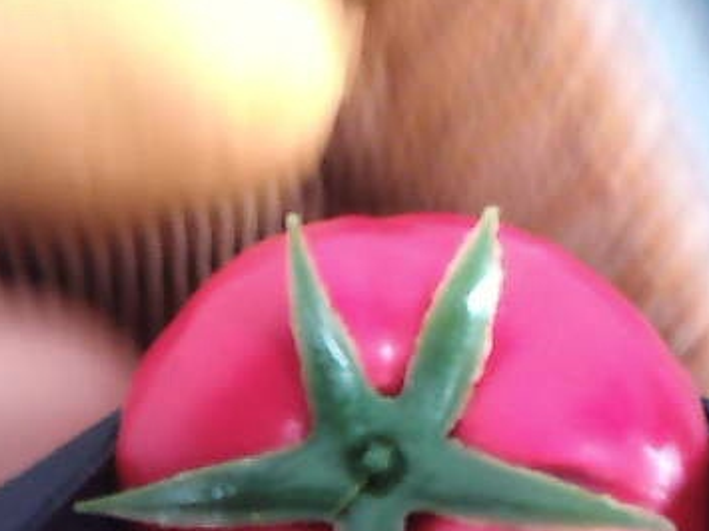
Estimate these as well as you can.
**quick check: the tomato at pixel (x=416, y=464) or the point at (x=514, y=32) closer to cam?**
The tomato at pixel (x=416, y=464).

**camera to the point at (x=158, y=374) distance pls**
11.8 cm.

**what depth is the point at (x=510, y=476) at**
10.1 cm.

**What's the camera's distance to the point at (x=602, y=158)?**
18.2 cm.

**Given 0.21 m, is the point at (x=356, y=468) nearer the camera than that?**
Yes.

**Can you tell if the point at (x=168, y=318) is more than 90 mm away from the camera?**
Yes.

